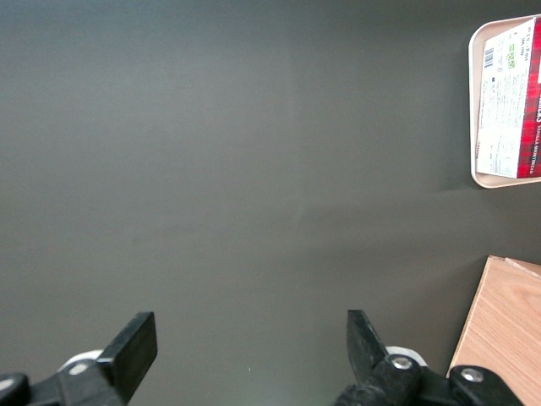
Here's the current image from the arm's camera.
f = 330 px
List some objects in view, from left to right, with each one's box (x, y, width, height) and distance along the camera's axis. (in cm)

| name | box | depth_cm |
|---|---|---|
| beige plastic tray | [468, 15, 73, 174] | 49.9 |
| red and white box | [476, 17, 65, 161] | 45.4 |

